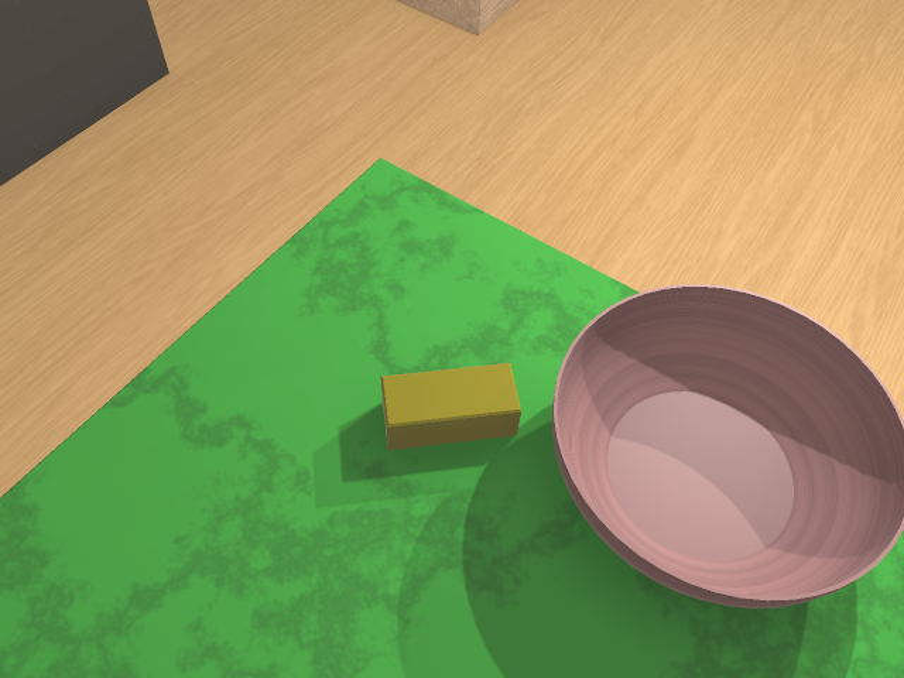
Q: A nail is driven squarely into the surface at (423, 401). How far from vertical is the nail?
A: 0°
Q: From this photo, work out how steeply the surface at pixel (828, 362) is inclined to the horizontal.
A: 76°
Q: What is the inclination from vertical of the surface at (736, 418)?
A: 90°
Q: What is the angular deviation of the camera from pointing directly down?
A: 35°
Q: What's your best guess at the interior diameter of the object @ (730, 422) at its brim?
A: 185 mm
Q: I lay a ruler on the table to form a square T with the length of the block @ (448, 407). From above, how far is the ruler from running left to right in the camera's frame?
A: 79°
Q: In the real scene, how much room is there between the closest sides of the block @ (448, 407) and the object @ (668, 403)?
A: 22 mm
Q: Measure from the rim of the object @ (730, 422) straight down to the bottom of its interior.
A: 58 mm
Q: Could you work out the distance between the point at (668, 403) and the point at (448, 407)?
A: 142 mm
